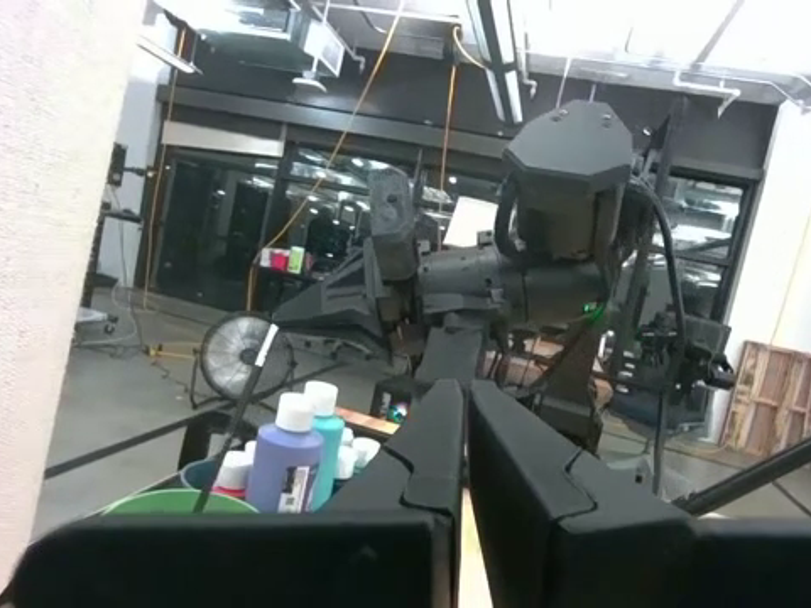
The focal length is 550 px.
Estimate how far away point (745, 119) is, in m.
3.740
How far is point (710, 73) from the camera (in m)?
3.683
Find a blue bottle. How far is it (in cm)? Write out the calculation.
Location: (283, 473)
Opposite edges: (258, 448), (319, 461)
Apparent size = √((319 − 258)² + (461 − 448)²) = 62 px
True size ≈ 4.6 cm
Distance = focal length × true size / apparent size = 550 × 4.6 / 62 = 40.8 cm
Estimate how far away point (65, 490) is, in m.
2.095
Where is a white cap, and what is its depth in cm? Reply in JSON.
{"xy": [294, 407], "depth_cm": 41.6}
